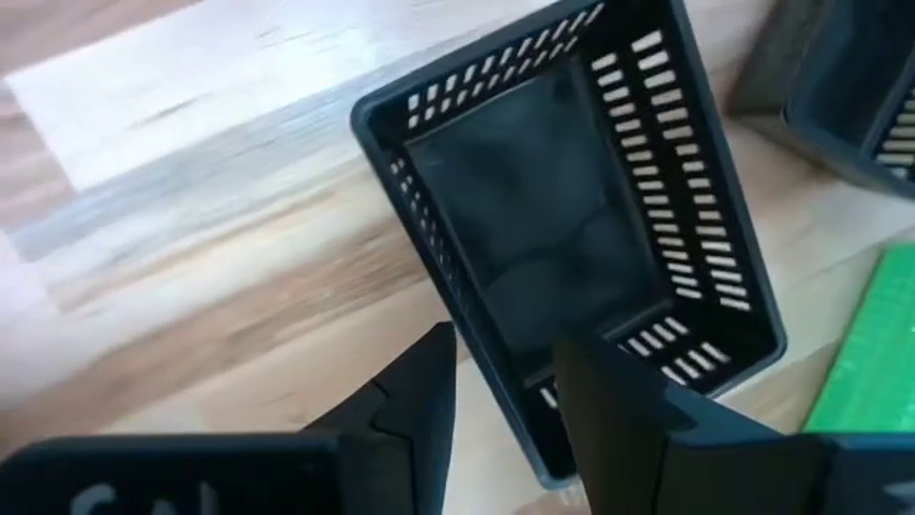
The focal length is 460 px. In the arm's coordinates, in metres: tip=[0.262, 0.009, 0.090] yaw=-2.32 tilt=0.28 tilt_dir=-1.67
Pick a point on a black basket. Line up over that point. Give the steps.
Black basket: pixel (545, 145)
Going straight down, the gripper lands at: (464, 298)
Gap right in the picture ≈ 0.049 m
Gap up in the picture ≈ 0.052 m
Picture right, in the arm's axes = (cos(yaw), sin(yaw)) = (cos(-2.32), sin(-2.32)) = (-0.681, -0.732)
Picture up, in the arm's axes = (-sin(yaw), cos(yaw)) = (0.732, -0.681)
Move = gap right · picture right + gap up · picture up = 0.049 · (-0.681, -0.732) + 0.052 · (0.732, -0.681) = (0.005, -0.071) m
New position = tip + move = (0.262, 0.009) + (0.005, -0.071) = (0.267, -0.062) m
Distance to move = √(0.005² + (-0.071)²) = 0.071 m
Lined up before the move (within 0.02 m)? 0.071 ≥ 0.02, so no
